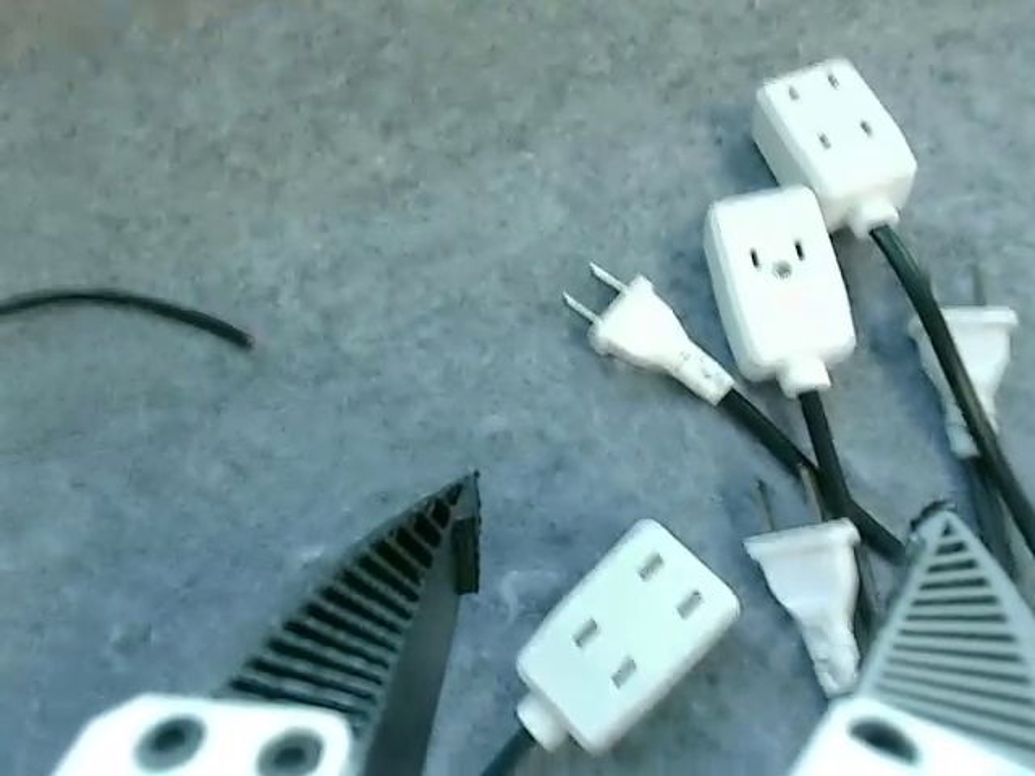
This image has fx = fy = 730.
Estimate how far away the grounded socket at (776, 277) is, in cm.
20.3
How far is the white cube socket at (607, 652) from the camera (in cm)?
16.5
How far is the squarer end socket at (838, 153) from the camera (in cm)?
21.3
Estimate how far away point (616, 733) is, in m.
0.160
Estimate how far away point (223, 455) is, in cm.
21.6
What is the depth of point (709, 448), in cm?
19.6
